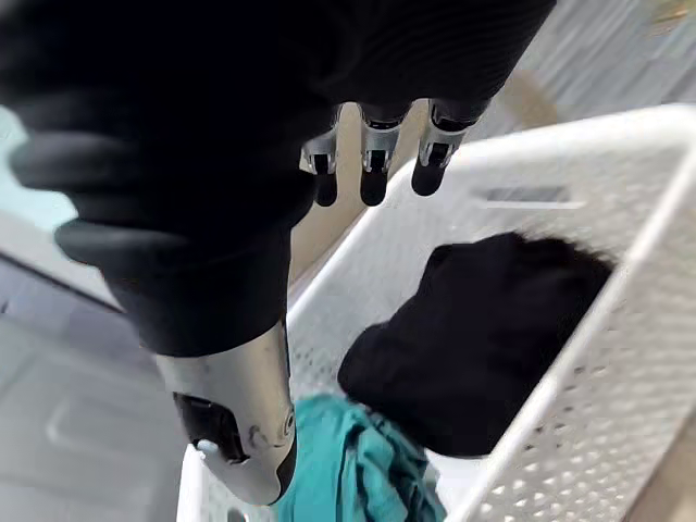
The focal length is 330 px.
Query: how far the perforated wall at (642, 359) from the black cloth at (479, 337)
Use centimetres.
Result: ~10.3 centimetres
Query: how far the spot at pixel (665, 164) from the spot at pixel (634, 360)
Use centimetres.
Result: ~11.7 centimetres
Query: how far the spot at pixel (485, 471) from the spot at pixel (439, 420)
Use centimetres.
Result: ~11.2 centimetres
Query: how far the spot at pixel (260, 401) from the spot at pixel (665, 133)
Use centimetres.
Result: ~24.6 centimetres
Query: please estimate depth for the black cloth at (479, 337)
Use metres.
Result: 0.255 metres, roughly.
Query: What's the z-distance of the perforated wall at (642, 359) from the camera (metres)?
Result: 0.161 metres from the camera.
